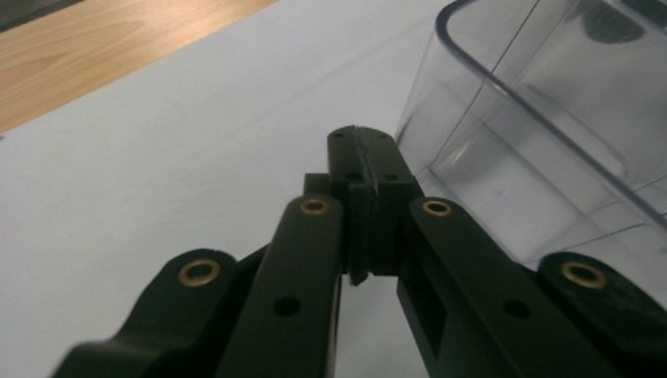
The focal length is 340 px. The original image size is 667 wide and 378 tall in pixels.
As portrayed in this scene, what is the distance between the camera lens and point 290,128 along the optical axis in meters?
0.168

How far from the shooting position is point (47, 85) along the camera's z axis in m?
0.196

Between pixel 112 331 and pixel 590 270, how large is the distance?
15.2cm

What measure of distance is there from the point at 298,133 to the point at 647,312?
139 millimetres

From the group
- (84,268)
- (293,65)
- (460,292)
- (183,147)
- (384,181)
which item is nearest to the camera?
(460,292)

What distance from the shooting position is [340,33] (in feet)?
0.640

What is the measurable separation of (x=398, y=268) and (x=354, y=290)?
52mm

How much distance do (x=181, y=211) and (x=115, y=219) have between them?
0.028m

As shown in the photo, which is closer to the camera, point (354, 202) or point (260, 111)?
point (354, 202)

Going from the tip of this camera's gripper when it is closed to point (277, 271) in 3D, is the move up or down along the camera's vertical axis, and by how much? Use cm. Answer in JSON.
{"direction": "down", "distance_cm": 2.0}

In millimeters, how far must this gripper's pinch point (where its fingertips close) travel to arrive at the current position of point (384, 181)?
21

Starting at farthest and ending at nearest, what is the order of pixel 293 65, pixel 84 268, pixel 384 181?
pixel 293 65 → pixel 84 268 → pixel 384 181

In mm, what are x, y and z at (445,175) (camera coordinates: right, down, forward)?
(56, -7, 171)

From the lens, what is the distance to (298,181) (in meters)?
0.156

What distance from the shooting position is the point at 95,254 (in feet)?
0.456

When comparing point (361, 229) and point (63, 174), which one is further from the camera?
point (63, 174)

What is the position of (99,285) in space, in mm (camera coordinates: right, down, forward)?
(-92, 38, 134)

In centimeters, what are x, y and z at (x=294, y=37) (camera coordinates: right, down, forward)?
(-2.2, -8.6, 19.2)

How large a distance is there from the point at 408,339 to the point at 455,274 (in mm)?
82

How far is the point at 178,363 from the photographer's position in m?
0.048

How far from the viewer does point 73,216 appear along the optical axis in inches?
5.71

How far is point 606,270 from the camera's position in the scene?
0.066 meters

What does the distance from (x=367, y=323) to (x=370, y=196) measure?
0.221ft

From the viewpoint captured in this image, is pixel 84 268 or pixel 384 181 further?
pixel 84 268

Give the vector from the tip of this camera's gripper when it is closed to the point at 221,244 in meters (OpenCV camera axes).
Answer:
(-0.052, 0.028, 0.035)

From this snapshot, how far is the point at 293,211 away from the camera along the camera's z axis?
3.16 inches

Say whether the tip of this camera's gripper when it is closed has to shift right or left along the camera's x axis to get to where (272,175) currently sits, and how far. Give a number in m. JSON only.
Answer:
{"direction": "left", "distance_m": 0.033}
